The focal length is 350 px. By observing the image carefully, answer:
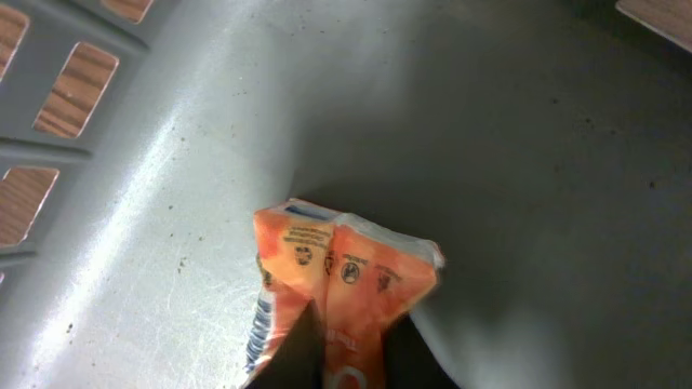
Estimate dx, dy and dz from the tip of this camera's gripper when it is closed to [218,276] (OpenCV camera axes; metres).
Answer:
(-0.041, -0.007, 0.018)

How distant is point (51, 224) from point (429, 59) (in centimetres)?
12.2

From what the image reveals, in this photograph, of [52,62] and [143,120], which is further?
[143,120]

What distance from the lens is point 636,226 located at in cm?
10.0

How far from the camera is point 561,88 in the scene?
99 mm

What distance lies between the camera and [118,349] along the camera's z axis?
0.388 ft

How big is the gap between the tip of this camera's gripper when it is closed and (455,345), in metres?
0.038

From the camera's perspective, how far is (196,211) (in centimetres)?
11.3

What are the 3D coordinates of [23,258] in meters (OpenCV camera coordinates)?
(-0.095, 0.019, 0.102)

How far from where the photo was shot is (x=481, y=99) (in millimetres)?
103

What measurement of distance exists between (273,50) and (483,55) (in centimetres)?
6.3

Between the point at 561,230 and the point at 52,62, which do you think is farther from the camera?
the point at 561,230

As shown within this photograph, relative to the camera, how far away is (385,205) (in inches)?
4.22

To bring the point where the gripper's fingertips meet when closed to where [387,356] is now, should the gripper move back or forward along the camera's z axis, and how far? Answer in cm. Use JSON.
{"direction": "back", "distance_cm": 2.6}

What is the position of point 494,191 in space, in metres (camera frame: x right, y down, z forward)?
(0.043, -0.001, 0.104)

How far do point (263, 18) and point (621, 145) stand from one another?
0.112m

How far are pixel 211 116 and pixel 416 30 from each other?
68mm

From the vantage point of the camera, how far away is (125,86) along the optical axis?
0.322 ft

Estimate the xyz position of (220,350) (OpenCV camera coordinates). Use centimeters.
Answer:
(-4.2, 5.1, 11.5)

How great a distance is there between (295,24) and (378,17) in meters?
0.025

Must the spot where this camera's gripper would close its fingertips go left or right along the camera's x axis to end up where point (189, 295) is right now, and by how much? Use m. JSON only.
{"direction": "left", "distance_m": 0.051}

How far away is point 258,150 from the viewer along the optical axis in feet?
0.362

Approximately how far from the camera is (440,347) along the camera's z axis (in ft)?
0.354

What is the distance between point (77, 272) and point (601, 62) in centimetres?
17.1

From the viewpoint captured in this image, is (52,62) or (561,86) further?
(561,86)
